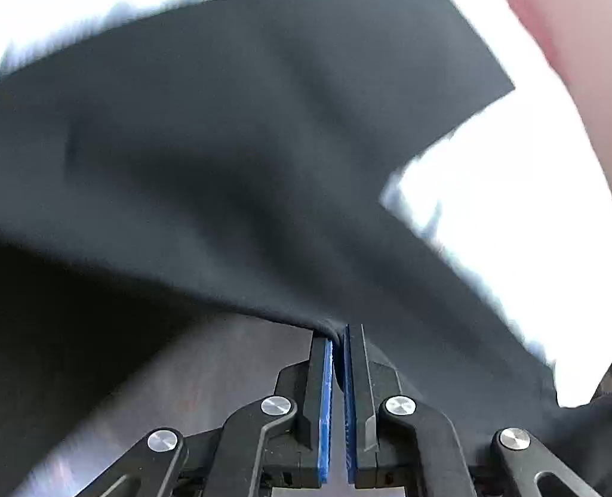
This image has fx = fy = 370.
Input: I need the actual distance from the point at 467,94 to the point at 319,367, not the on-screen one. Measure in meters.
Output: About 0.301 m
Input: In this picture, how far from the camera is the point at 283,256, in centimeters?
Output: About 20.4 cm
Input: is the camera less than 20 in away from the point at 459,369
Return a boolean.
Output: True
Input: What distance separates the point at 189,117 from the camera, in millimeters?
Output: About 204 mm
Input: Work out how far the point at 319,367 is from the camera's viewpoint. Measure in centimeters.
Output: About 9.9 cm
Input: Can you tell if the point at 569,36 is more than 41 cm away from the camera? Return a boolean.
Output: True
